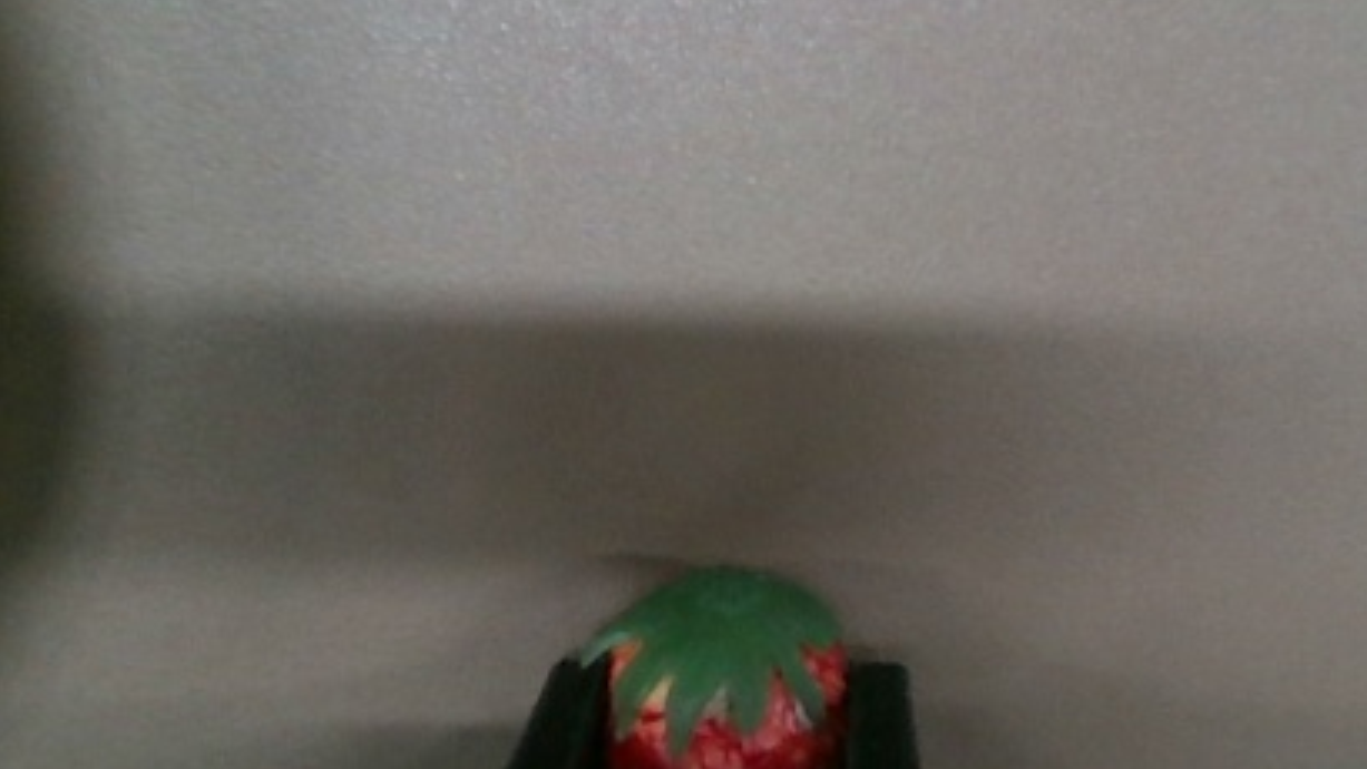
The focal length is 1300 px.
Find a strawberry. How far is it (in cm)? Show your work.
Position in the image: (733, 656)
Edge pixels: (614, 715), (845, 723)
Size in pixels = √((845 - 614)² + (723 - 715)²) = 231 px
Real size ≈ 2.6 cm
Distance from the camera = focal length × real size / size in pixels = 1300 × 2.6 / 231 = 14.6 cm
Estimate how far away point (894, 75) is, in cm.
15.9
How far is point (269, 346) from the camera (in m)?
0.153
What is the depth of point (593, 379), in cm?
15.8
